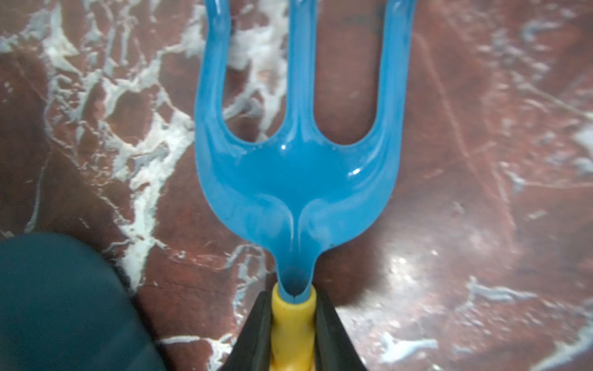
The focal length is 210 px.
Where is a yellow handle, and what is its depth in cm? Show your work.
Pixel: (301, 353)
Edges: (271, 327), (314, 328)
Span in the image = √((314 - 271)² + (328 - 327)²) = 43 px
Actual span ≈ 1.6 cm
Distance = focal length × actual span / span in the image = 210 × 1.6 / 43 = 7.8 cm
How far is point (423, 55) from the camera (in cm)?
7.1
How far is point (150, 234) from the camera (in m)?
0.108
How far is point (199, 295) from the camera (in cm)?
11.0
